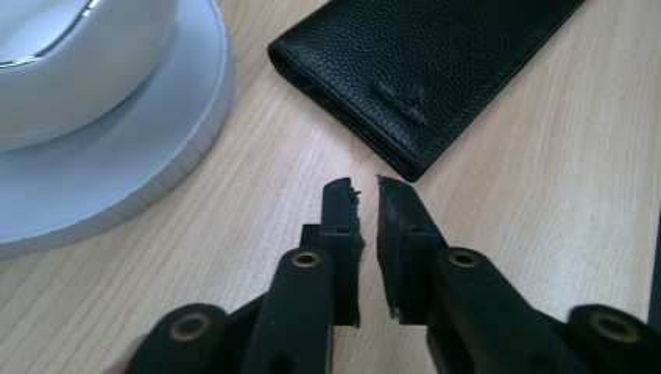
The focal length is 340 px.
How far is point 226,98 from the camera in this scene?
0.160 metres

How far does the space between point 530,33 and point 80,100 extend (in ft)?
0.649

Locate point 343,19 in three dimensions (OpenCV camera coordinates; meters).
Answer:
(0.006, -0.082, 0.164)

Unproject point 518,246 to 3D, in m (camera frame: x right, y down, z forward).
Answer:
(0.079, 0.025, 0.142)

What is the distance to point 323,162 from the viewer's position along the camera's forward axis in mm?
154

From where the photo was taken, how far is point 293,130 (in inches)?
6.30

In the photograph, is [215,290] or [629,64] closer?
[215,290]

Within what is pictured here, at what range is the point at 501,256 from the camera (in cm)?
14.0

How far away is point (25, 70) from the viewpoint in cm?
8.7

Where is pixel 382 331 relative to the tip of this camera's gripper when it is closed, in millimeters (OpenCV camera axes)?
(10, 48, 15)

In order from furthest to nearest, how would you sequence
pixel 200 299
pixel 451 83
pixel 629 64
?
pixel 629 64 > pixel 451 83 > pixel 200 299

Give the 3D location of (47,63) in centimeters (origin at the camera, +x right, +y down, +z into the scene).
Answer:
(-7.5, -3.3, 8.9)

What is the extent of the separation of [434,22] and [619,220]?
12.4 cm

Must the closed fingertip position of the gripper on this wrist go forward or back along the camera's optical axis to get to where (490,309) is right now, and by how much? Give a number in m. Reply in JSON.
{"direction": "back", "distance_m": 0.057}

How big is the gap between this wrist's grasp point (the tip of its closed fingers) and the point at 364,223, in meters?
0.025

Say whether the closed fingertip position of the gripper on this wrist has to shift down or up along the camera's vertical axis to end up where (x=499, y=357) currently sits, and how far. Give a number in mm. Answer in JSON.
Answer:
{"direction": "down", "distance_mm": 17}

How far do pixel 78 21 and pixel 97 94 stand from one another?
0.079ft

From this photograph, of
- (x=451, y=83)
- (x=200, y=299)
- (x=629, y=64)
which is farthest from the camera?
(x=629, y=64)

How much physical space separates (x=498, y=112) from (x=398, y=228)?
118mm

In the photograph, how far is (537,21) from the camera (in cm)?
17.3

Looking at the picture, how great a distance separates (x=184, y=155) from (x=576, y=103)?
18.9 cm

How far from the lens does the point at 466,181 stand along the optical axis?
0.498 feet

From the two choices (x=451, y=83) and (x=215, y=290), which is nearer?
(x=215, y=290)

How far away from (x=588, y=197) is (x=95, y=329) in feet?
0.694

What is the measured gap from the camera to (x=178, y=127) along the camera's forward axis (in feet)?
0.476

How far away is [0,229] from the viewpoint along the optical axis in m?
0.128
